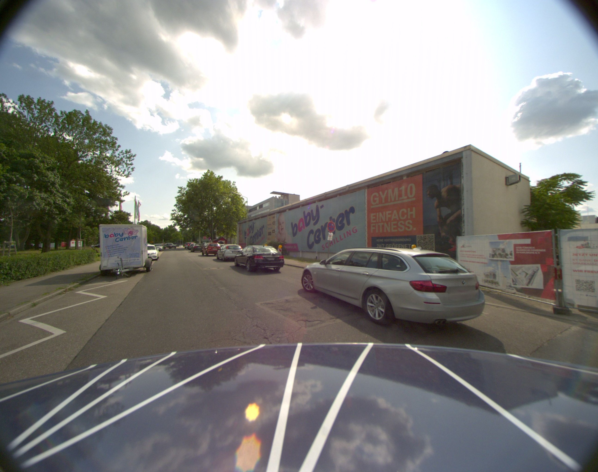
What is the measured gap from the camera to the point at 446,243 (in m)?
13.5

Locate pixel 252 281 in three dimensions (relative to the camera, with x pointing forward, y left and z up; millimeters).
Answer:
(9292, 2120, -1898)

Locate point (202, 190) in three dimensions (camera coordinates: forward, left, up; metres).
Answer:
(54.31, 25.33, 12.37)

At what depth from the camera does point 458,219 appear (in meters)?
12.9

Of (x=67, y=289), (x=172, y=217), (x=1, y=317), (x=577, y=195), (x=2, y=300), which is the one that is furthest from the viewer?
(x=172, y=217)

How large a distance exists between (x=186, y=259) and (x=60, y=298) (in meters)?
14.4

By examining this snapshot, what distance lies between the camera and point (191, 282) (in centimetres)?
878

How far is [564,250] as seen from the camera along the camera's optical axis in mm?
4906

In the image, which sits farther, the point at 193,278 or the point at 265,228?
the point at 265,228

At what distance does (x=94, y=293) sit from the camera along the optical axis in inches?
292

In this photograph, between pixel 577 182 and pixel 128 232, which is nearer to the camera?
pixel 128 232

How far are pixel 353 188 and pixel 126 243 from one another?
1750 centimetres

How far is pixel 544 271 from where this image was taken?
5.26 meters

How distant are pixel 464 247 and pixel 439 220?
6.54 m

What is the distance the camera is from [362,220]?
19391 mm

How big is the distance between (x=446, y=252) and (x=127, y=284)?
686 inches

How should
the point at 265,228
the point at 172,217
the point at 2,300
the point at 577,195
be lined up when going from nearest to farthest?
the point at 2,300 → the point at 577,195 → the point at 265,228 → the point at 172,217

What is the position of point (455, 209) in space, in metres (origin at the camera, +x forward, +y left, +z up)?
(13.13, -9.73, 1.80)

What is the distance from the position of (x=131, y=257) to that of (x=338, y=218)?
17.4 meters

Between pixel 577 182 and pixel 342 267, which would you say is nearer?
pixel 342 267

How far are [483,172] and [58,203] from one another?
35.2 m

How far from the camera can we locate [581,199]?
642 inches

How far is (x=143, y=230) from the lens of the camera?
38.1 feet
